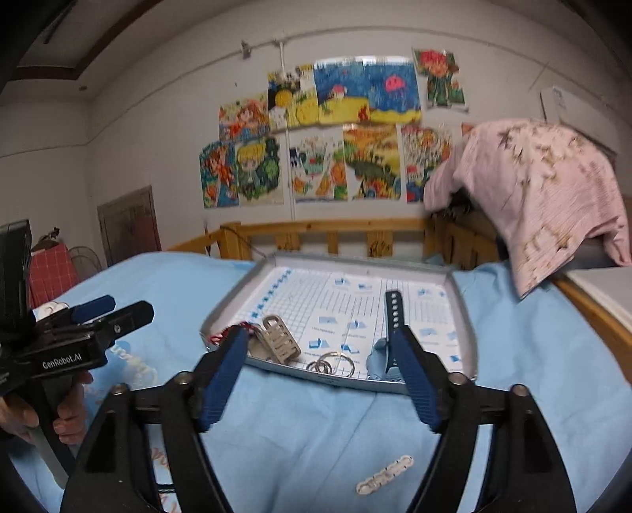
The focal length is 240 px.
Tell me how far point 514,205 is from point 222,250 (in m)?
1.236

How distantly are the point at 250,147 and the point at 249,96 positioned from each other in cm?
30.5

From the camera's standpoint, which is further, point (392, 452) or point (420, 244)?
point (420, 244)

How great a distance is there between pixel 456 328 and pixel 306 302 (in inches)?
9.28

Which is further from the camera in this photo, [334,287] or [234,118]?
[234,118]

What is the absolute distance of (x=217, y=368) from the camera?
0.077 meters

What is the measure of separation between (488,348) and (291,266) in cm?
38.0

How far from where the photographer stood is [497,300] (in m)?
0.306

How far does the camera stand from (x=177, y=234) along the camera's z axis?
1.391 m

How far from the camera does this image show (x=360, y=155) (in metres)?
1.043

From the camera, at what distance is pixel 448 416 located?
54 mm

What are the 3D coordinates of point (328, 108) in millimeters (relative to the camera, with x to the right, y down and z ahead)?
(52, -755, 990)

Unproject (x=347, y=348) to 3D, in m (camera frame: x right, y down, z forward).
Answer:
(0.038, 0.107, 0.300)

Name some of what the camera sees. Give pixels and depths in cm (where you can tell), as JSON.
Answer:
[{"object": "sheet", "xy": [316, 434], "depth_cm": 19.4}, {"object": "white chain", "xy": [385, 474]}]

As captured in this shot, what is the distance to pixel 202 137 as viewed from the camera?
3.769ft

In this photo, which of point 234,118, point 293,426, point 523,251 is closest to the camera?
point 293,426

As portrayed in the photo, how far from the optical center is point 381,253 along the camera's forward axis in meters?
1.123

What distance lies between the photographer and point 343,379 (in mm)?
231
